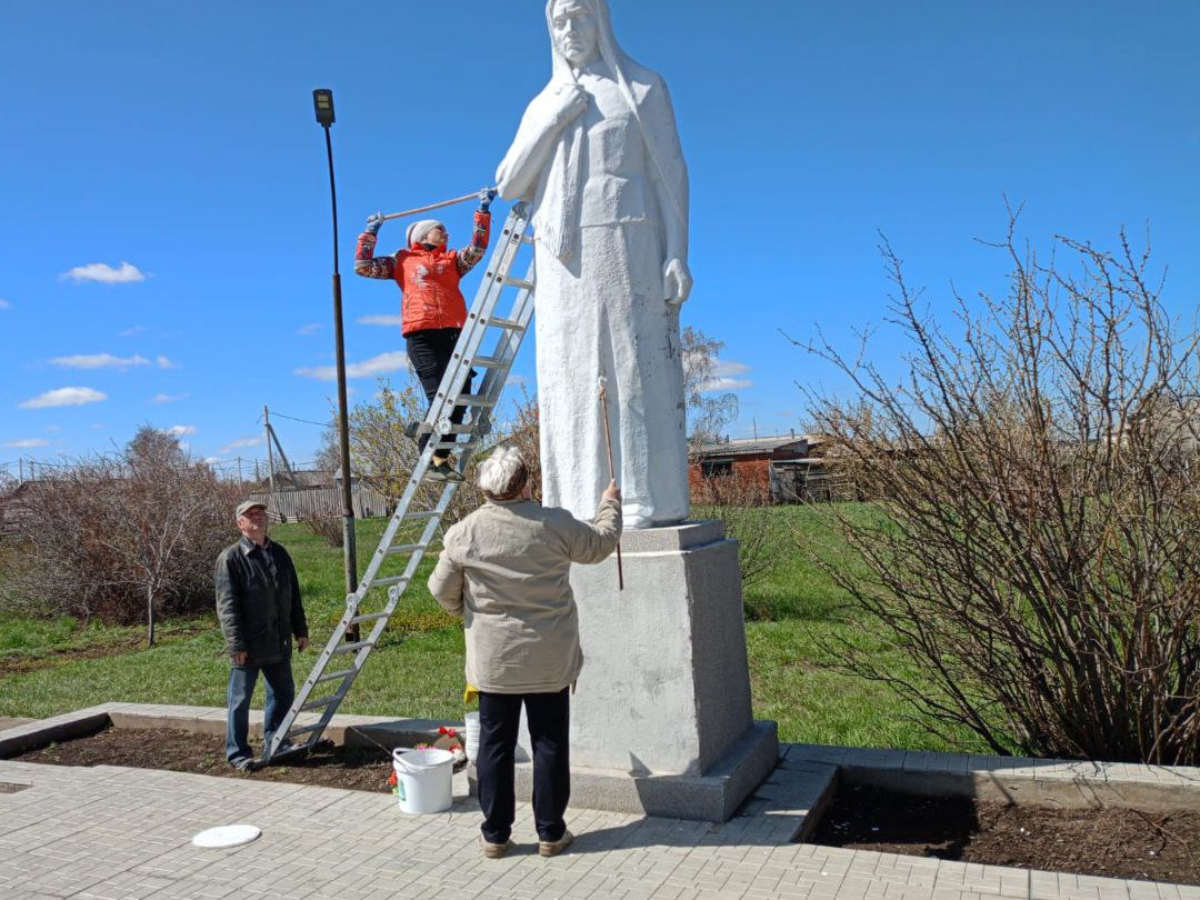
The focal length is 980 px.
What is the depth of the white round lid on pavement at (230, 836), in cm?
511.3
